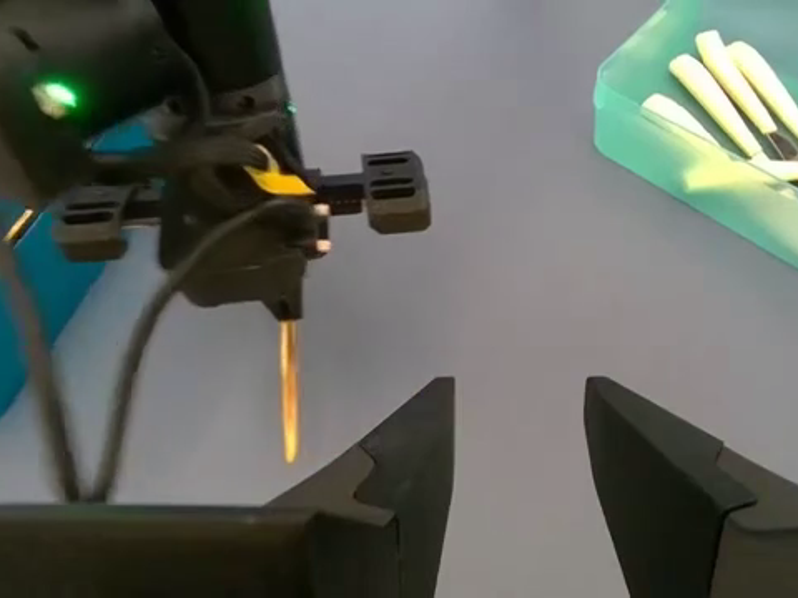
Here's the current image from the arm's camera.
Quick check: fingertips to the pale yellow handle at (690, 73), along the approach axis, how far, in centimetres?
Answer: About 38.9 centimetres along the axis.
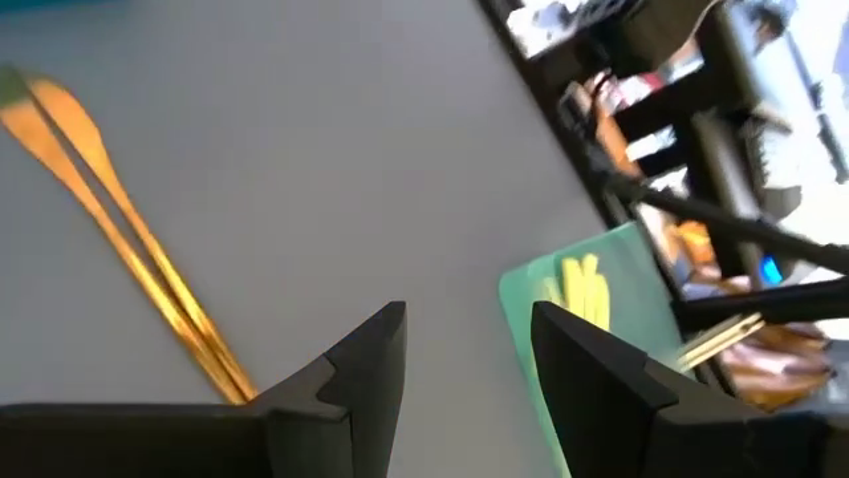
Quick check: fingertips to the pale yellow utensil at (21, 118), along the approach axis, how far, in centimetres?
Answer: About 12.9 centimetres along the axis.
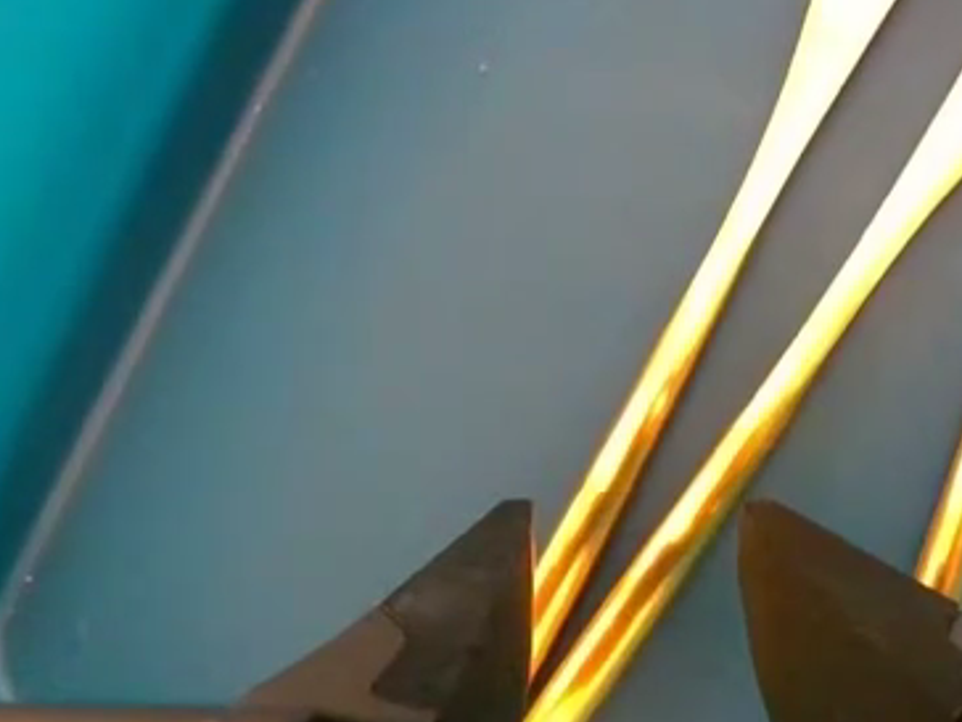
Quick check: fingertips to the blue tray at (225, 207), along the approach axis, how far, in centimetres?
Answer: About 7.2 centimetres along the axis.
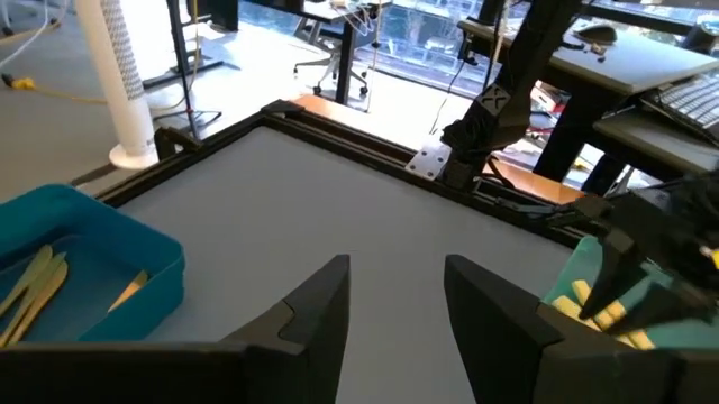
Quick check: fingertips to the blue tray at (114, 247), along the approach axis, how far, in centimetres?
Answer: About 26.5 centimetres along the axis.
